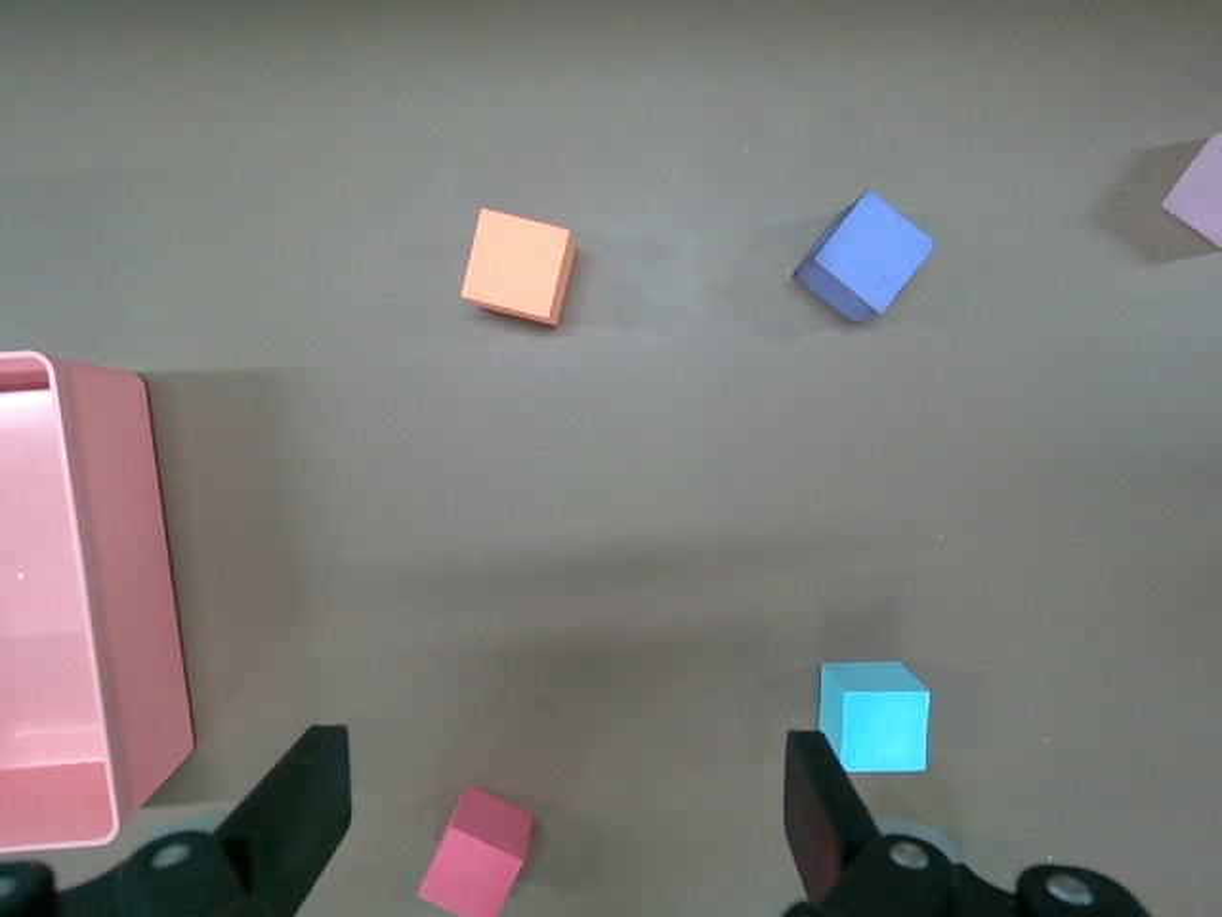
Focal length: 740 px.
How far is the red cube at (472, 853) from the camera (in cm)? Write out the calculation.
Real size ≈ 5.8 cm
Opposite edges: (442, 840), (517, 873)
Size in pixels = √((517 - 442)² + (873 - 840)²) = 82 px
Distance = focal length × real size / size in pixels = 740 × 5.8 / 82 = 52.3 cm
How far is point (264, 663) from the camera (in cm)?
57.1
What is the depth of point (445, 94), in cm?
53.4
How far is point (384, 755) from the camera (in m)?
0.58
